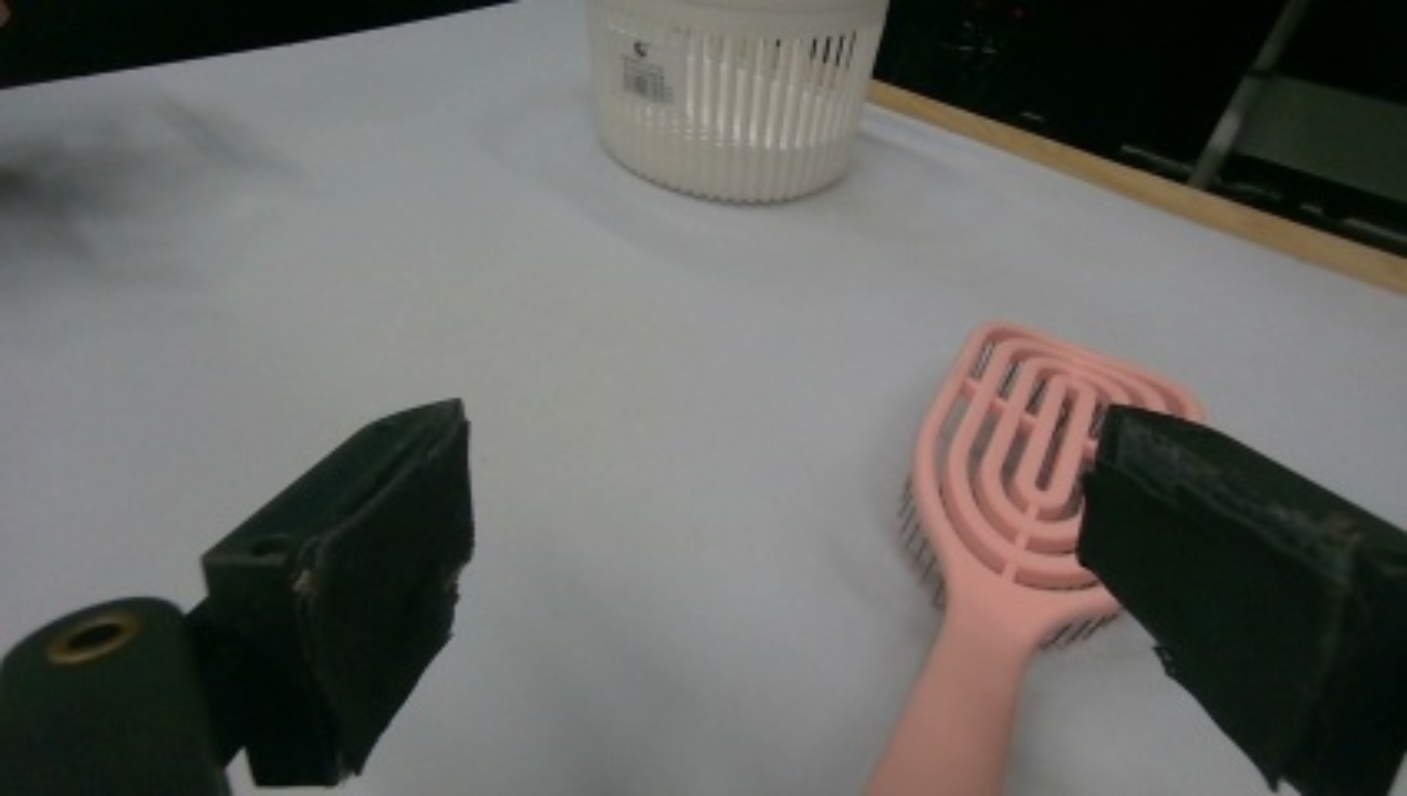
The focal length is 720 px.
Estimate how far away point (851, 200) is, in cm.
38.2
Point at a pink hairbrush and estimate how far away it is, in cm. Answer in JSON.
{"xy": [1010, 432], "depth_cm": 20.8}
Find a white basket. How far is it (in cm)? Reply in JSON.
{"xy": [731, 81], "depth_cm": 32.7}
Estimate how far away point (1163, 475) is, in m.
0.078
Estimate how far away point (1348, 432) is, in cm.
26.7
